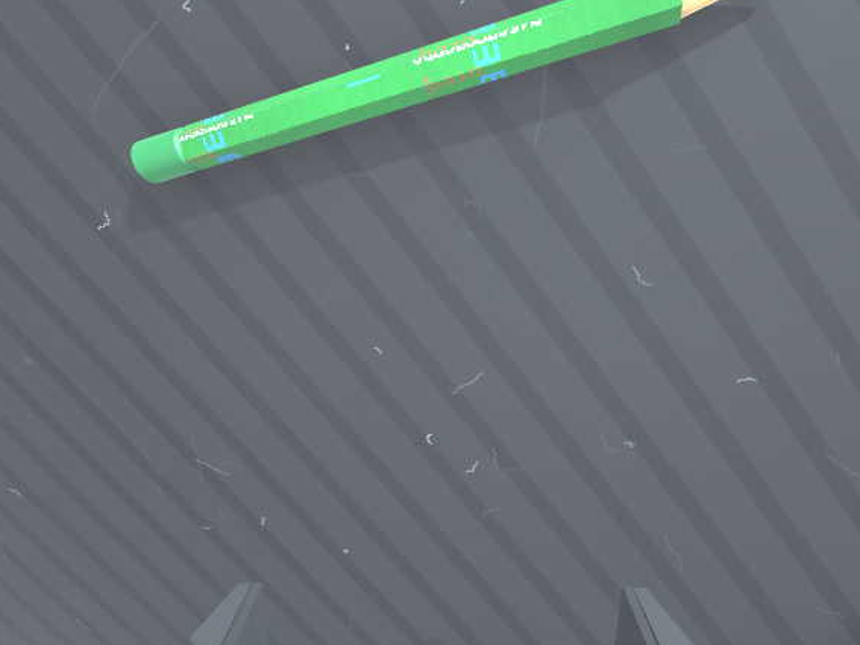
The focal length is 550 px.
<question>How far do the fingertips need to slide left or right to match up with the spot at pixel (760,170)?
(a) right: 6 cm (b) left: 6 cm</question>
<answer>(a)</answer>
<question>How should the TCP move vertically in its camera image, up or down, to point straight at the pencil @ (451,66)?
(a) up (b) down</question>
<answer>(a)</answer>
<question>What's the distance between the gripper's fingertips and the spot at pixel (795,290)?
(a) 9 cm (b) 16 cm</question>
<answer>(a)</answer>
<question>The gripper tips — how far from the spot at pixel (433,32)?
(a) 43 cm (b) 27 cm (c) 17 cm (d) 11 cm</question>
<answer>(d)</answer>
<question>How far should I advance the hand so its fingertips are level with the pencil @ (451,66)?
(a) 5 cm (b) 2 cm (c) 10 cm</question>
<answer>(b)</answer>
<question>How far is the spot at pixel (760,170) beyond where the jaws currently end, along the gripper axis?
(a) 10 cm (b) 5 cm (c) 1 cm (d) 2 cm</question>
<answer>(d)</answer>
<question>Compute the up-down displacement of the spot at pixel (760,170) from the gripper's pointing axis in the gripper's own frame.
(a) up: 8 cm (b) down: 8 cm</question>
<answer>(a)</answer>
